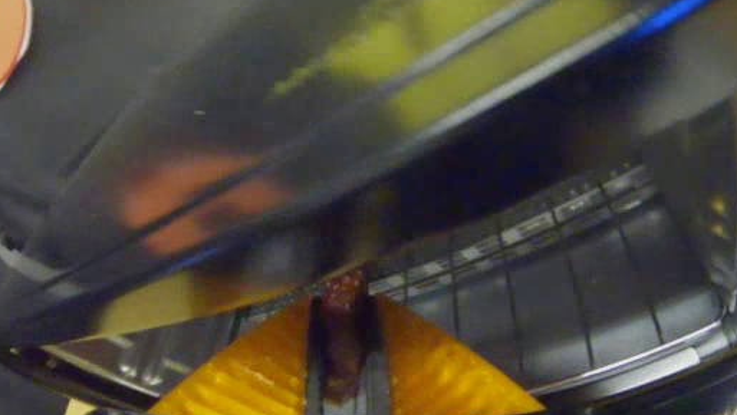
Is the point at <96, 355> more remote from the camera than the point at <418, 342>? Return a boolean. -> true
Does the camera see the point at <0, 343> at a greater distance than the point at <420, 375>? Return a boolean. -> true
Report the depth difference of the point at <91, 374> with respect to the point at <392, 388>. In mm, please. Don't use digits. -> eighty-eight millimetres
